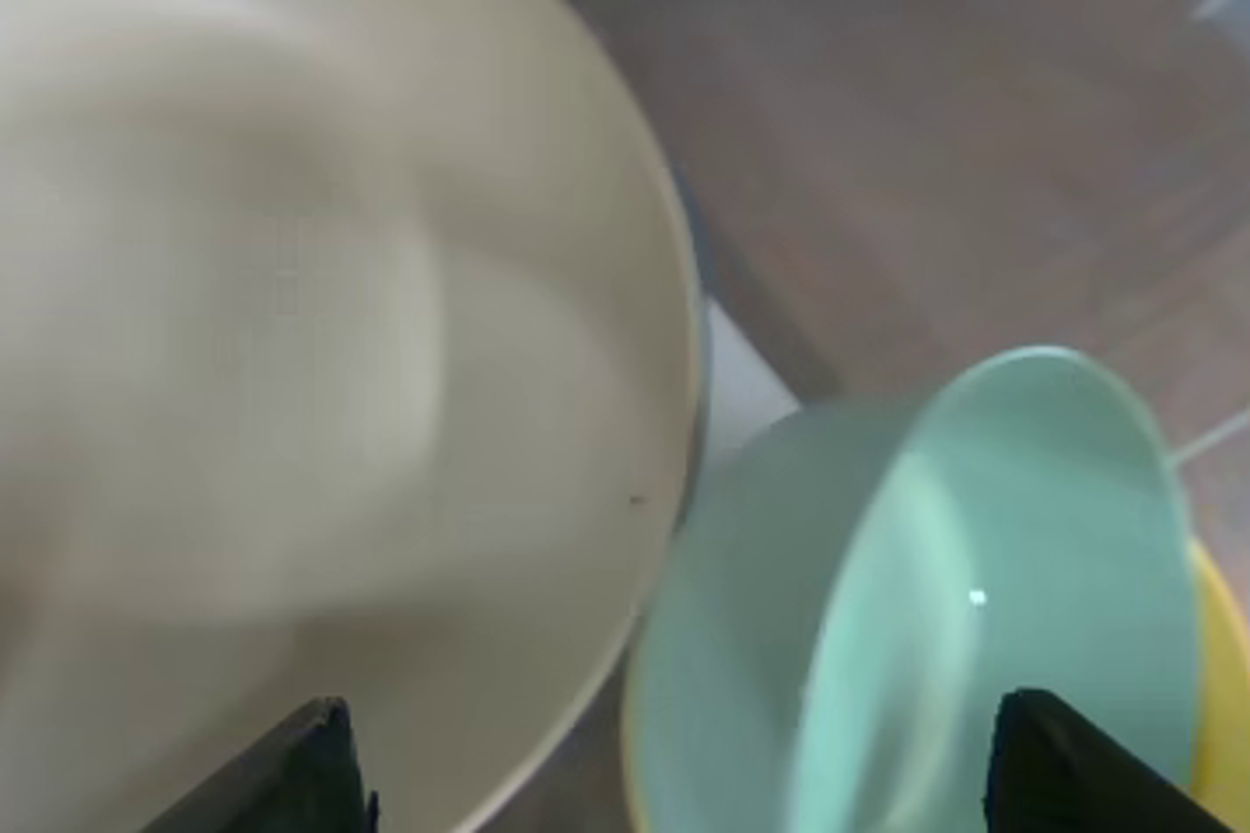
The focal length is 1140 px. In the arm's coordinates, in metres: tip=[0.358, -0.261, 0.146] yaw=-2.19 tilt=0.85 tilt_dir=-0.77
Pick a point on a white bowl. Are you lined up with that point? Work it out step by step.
White bowl: pixel (138, 379)
Spot straight below the gripper: (560, 787)
Gap right in the image ≈ -0.088 m
Gap up in the image ≈ 0.074 m
Image right, in the arm's axes = (cos(yaw), sin(yaw)) = (cos(-2.19), sin(-2.19)) = (-0.580, -0.814)
Image up, in the arm's axes = (-sin(yaw), cos(yaw)) = (0.814, -0.580)
Move = gap right · image right + gap up · image up = -0.088 · (-0.580, -0.814) + 0.074 · (0.814, -0.580) = (0.111, 0.029) m
New position = tip + move = (0.358, -0.261) + (0.111, 0.029) = (0.469, -0.232) m
Length of the move = √(0.111² + 0.029²) = 0.115 m
Lined up (within 0.02 m)? 0.115 ≥ 0.02, so no
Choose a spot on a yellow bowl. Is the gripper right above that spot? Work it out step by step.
Yellow bowl: pixel (1234, 757)
Spot straight below the gripper: (560, 787)
Gap right in the image ≈ 0.121 m
Gap up in the image ≈ 0.005 m
Image right, in the arm's axes = (cos(yaw), sin(yaw)) = (cos(-2.19), sin(-2.19)) = (-0.580, -0.814)
Image up, in the arm's axes = (-sin(yaw), cos(yaw)) = (0.814, -0.580)
Move = gap right · image right + gap up · image up = 0.121 · (-0.580, -0.814) + 0.005 · (0.814, -0.580) = (-0.066, -0.101) m
New position = tip + move = (0.358, -0.261) + (-0.066, -0.101) = (0.292, -0.362) m
Length of the move = √((-0.066)² + (-0.101)²) = 0.121 m
Lined up (within 0.02 m)? 0.121 ≥ 0.02, so no
